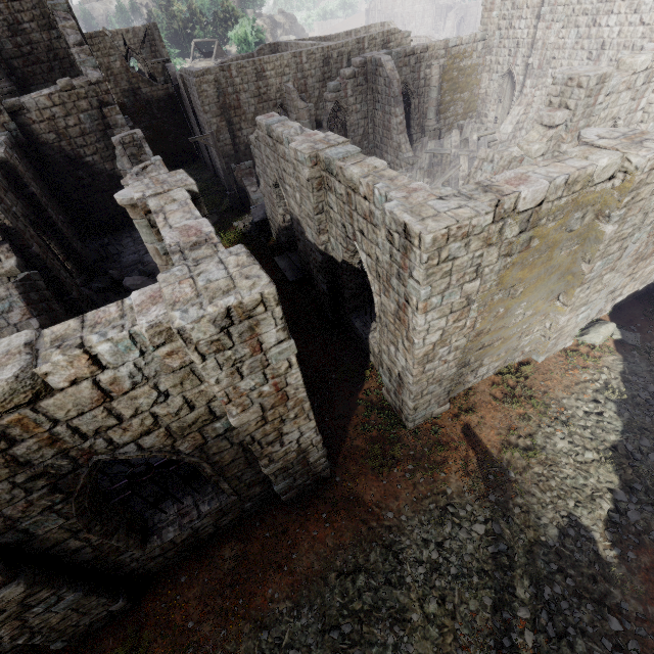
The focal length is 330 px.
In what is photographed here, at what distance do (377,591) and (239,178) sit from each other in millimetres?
22147

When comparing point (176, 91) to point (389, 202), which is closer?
point (389, 202)

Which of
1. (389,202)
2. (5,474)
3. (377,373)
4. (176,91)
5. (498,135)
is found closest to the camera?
(5,474)

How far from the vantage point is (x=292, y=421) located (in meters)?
6.08

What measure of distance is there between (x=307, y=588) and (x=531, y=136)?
15967 millimetres

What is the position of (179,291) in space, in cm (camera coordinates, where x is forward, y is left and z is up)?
(418, 189, 45)

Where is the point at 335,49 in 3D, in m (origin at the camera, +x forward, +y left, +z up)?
(22.92, -0.61, 19.45)

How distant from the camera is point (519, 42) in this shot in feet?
71.1

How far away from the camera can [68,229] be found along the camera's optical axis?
619 inches

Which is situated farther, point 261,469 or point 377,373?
point 377,373

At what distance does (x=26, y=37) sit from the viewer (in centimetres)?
2047

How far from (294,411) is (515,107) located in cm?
2683

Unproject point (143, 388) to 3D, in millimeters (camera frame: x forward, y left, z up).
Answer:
(4430, 2485, -837)

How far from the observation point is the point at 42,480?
4.46 m

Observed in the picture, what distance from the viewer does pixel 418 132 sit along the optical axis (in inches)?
989

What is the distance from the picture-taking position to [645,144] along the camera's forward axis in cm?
629

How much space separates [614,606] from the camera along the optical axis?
6031 millimetres

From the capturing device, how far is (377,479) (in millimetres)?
8328

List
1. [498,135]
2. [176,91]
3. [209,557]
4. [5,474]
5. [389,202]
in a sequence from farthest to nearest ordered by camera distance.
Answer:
[176,91], [498,135], [209,557], [389,202], [5,474]

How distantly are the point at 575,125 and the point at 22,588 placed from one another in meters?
18.7

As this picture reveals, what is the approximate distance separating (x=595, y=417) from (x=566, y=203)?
5745mm

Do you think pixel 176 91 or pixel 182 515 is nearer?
pixel 182 515

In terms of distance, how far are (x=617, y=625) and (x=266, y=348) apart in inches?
313
